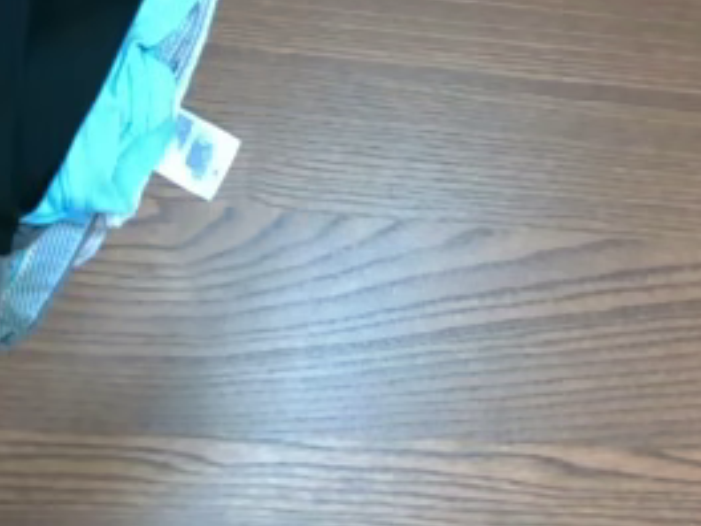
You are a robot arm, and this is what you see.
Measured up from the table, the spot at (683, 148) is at 0.0 centimeters.
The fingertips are 35.9 centimeters off the table.
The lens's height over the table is 45.7 centimeters.
